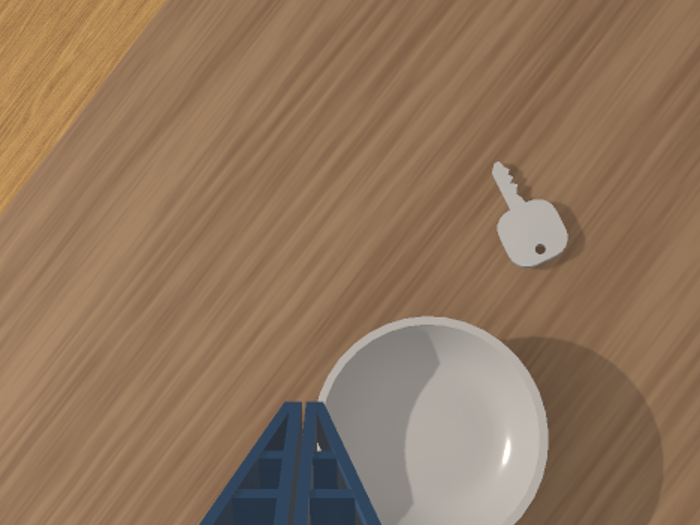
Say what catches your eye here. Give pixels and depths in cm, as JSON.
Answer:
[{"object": "key", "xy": [528, 225], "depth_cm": 32.5}, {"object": "bowl", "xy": [440, 427], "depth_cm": 31.8}]

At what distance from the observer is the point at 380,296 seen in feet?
1.107

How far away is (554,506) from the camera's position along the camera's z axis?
0.306 meters

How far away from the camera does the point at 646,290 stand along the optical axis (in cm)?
31.3

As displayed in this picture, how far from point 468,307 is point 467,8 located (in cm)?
12.5

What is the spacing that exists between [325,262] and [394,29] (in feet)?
0.339

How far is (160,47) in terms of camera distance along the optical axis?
1.262 ft

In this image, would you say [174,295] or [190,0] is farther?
[190,0]

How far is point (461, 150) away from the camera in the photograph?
341mm

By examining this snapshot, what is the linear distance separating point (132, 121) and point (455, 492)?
0.693 feet

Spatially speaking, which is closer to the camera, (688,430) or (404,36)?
(688,430)

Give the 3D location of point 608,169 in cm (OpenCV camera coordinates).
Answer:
(9.9, -3.6, 32.6)

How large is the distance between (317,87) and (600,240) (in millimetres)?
133

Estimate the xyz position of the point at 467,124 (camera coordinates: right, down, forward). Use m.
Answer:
(0.047, -0.055, 0.343)

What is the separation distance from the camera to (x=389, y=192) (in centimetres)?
34.5

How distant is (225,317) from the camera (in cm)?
35.1

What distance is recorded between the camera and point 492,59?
346mm

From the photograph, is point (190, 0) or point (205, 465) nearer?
point (205, 465)
